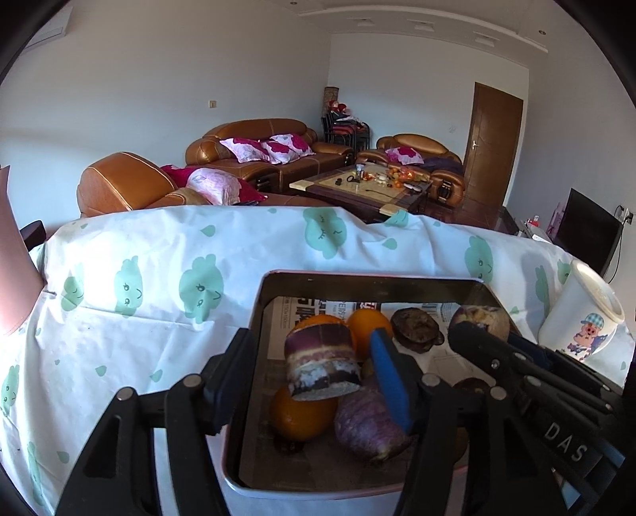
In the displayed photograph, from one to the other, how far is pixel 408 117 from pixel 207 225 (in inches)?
170.79

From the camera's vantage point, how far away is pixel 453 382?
15.4 centimetres

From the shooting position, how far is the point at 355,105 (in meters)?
3.58

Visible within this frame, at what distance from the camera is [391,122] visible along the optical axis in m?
3.44

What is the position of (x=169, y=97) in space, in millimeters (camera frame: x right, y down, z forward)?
(-1392, -1712, 1623)

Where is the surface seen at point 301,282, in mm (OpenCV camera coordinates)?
(-7, 8, 192)

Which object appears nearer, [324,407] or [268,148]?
[324,407]

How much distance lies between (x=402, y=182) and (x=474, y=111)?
2.85 metres

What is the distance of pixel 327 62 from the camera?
3.27 meters

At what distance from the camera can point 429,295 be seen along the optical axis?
20.5 centimetres

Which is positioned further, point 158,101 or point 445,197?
point 445,197

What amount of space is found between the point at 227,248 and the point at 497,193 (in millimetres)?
4613

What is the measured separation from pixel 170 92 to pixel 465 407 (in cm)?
277.8

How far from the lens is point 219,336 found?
0.18 meters

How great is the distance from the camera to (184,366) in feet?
0.50

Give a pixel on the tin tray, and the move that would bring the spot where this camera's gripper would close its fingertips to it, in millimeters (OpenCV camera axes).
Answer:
[254, 317], offset (-36, -5, 21)

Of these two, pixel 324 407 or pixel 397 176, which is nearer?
pixel 324 407

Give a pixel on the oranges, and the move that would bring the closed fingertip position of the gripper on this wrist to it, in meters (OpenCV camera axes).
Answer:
(300, 413), offset (-0.005, 0.041, -0.017)

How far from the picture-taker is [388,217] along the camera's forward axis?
1.30 meters
